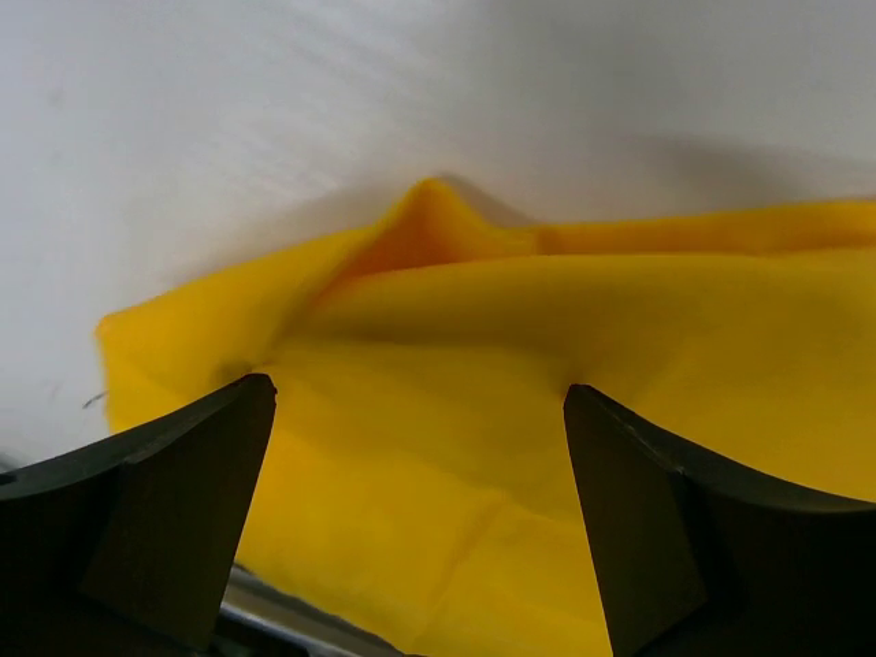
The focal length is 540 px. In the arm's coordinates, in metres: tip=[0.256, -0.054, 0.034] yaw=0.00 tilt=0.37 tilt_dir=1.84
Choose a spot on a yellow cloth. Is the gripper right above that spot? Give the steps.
Yellow cloth: at (424, 338)
Where the gripper would land: (421, 372)
Error right in the picture: about 0.001 m
Error up in the picture: about 0.012 m
Picture right, in the arm's axes = (cos(yaw), sin(yaw)) = (cos(0.00), sin(0.00)) = (1.000, 0.000)
Picture up, in the arm's axes = (-sin(yaw), cos(yaw)) = (0.000, 1.000)
Move = error right * picture right + error up * picture up = 0.001 * (1.000, 0.000) + 0.012 * (0.000, 1.000) = (0.001, 0.012) m
Goal = tip + move = (0.256, -0.054) + (0.001, 0.012) = (0.257, -0.042) m
Distance to move = sqrt(0.001^2 + 0.012^2) = 0.012 m
Lined up (within 0.02 m)? 0.012 < 0.02, so yes
